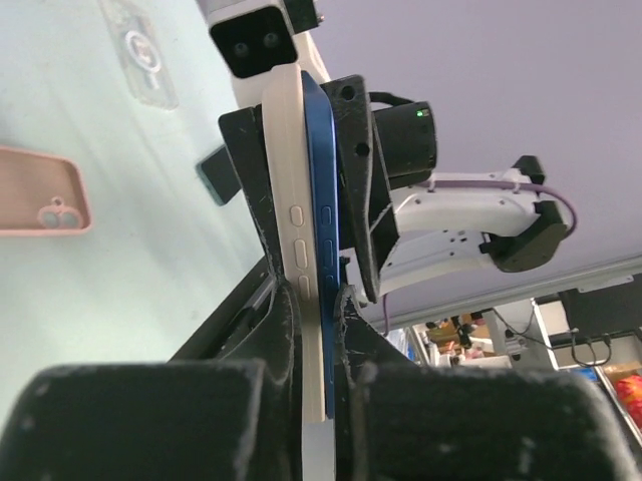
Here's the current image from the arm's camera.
Prompt: Find the depth of the blue phone near (328,200).
Response: 12.7 centimeters

Prompt: What's the as-the-crow-flies distance from the white case near (288,180) to the blue phone near (328,200)?
Response: 1.5 centimeters

Prompt: In terms of distance to the camera, which is greater: the white case near (288,180) or the spot at pixel (428,19)?
Response: the spot at pixel (428,19)

Prompt: Please report the distance between the lens and the spot at pixel (438,250).
Response: 51.6 centimeters

Prompt: What's the z-distance of the spot at pixel (456,160) from the camera?
Response: 78.7 centimeters

